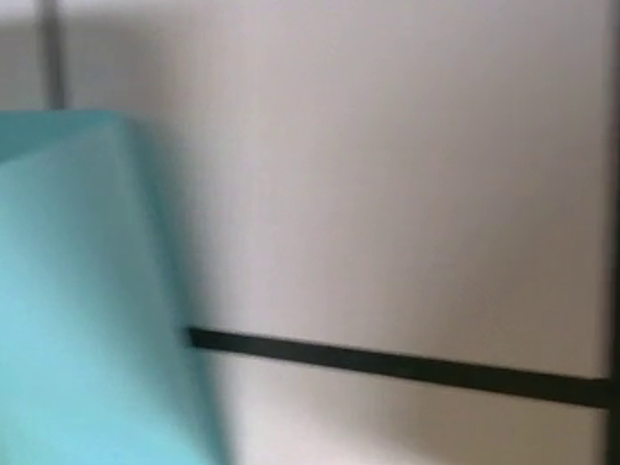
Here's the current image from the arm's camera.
**Question:** Say whether point (x=569, y=407) is located less than 20 centimetres from the camera that shot this. (Y/N)
**Answer:** Y

**Question:** which one closer to camera, point (x=579, y=262) or point (x=75, y=262)?
**Answer:** point (x=579, y=262)

**Question:** What's the additional depth of point (x=132, y=285) compared with point (x=615, y=130)?
**Answer:** about 3.7 centimetres

